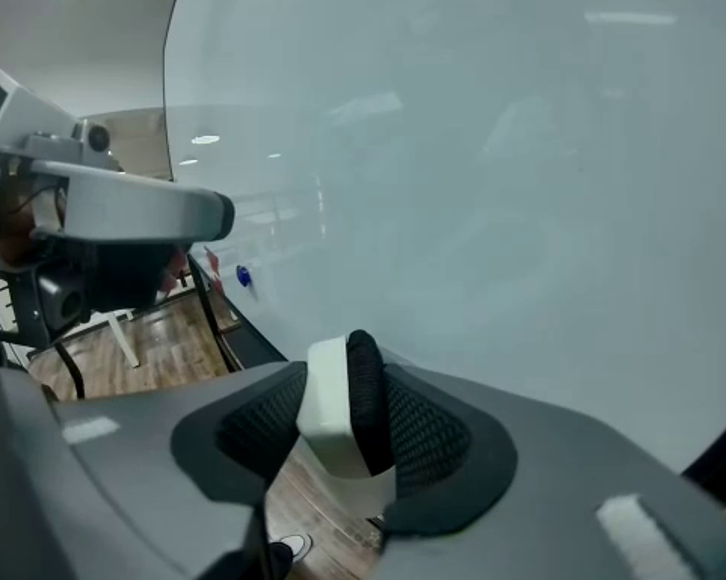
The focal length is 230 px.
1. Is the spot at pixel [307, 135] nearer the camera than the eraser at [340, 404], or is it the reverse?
eraser at [340, 404]
